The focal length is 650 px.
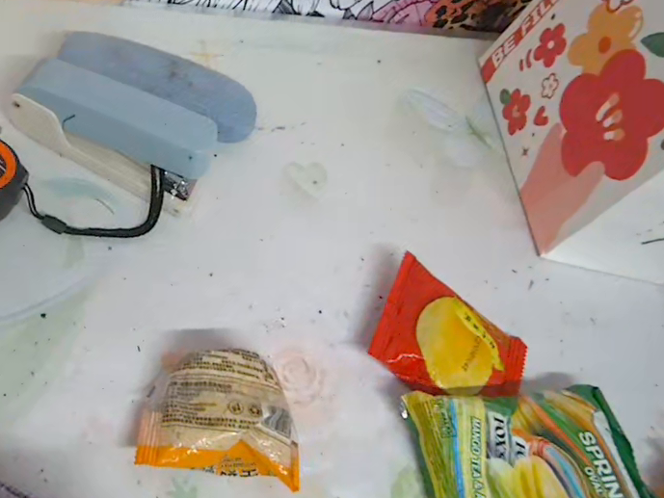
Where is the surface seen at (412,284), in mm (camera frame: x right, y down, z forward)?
(49, 21, 501)

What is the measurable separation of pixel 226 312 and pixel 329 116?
215mm

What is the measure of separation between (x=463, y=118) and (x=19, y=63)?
0.404 meters

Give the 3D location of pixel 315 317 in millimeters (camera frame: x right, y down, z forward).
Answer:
(-15, 43, 479)

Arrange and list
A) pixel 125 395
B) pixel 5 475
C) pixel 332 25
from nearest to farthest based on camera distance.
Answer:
pixel 5 475 < pixel 125 395 < pixel 332 25

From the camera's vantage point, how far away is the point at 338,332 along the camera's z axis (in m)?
0.482

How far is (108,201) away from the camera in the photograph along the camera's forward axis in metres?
0.442

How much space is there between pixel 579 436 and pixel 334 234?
7.26 inches

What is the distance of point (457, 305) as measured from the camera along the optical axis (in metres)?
0.501

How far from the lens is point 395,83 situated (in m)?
0.648

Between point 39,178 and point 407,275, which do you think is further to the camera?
point 407,275

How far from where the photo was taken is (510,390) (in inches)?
20.39

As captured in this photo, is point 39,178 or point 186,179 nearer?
point 39,178

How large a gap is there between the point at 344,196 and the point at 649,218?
0.205m

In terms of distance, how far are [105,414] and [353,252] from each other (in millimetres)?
225

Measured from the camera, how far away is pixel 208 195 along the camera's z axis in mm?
487

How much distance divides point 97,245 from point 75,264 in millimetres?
22

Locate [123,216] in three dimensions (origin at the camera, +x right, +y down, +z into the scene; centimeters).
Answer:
(-14.3, -2.0, 44.3)

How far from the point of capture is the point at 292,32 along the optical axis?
62.4 centimetres

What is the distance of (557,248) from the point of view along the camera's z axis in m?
0.597

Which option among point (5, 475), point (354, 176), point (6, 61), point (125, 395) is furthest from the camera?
point (354, 176)

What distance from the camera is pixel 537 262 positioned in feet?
1.987
